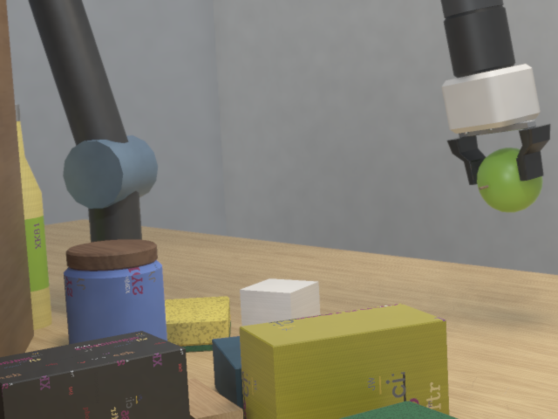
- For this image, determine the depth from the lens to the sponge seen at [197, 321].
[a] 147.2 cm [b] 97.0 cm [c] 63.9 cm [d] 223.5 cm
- [b]
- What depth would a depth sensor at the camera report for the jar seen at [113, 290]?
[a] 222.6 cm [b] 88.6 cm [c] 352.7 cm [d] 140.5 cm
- [b]
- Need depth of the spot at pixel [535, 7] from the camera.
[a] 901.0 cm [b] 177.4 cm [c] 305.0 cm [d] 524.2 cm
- [c]
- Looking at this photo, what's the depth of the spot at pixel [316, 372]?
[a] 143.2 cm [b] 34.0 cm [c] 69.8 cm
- [c]
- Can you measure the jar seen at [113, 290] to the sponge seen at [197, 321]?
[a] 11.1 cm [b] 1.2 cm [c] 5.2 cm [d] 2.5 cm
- [a]
